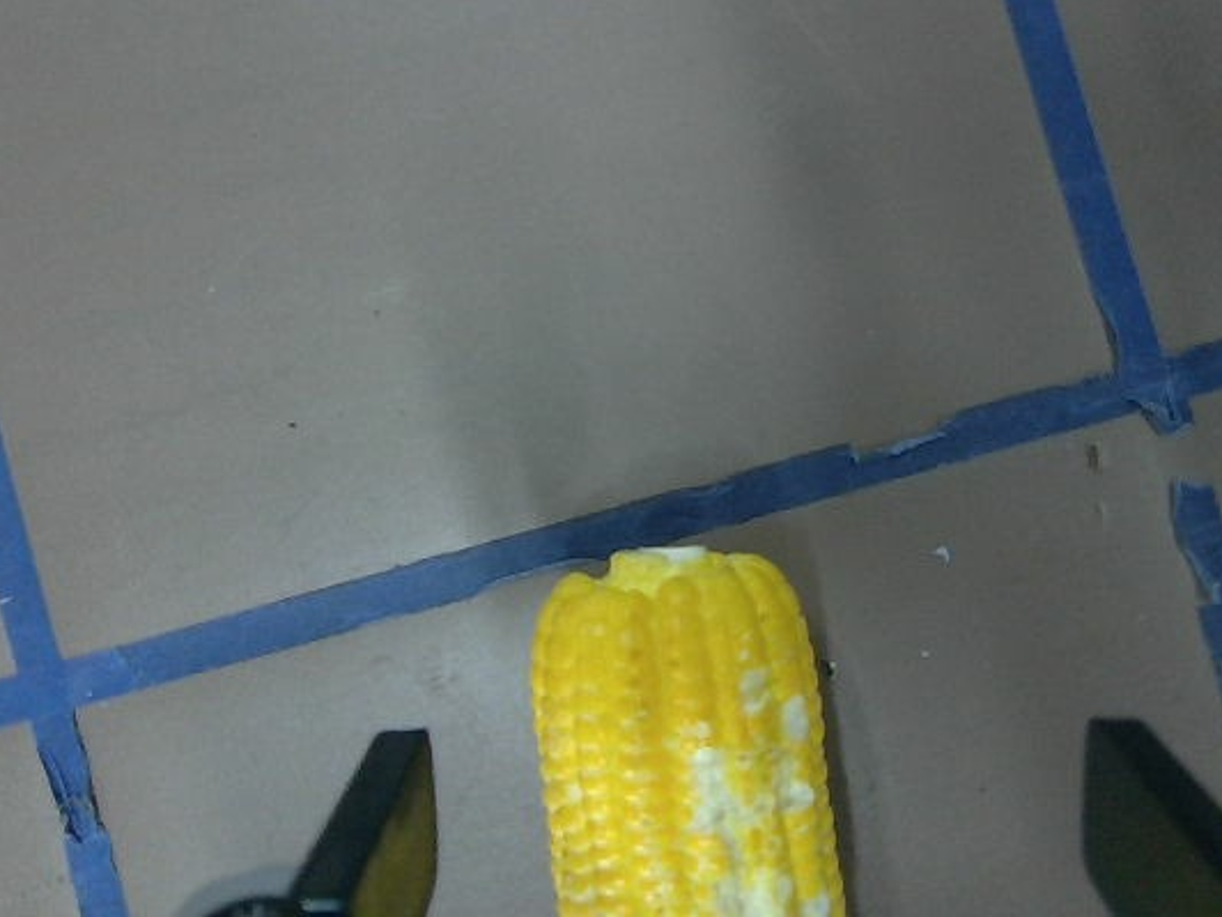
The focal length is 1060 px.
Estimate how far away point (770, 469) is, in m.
0.218
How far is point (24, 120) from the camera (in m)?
0.224
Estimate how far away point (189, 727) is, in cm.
21.9
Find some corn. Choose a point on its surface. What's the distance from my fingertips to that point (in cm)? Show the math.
Where the fingertips would meet: pixel (750, 751), depth ≈ 16.0 cm
Corn: pixel (678, 727), depth ≈ 17.1 cm
Ahead = object depth - fingertip depth = 17.1 - 16.0 = 1.1 cm
Right of the fingertips ≈ -1.1 cm
Down from the fingertips ≈ 0.0 cm
Straight-line distance = sqrt(ahead^2 + right^2 + down^2) = sqrt(1.1^2 + (-1.1)^2 + 0.0^2) = 1.6 cm
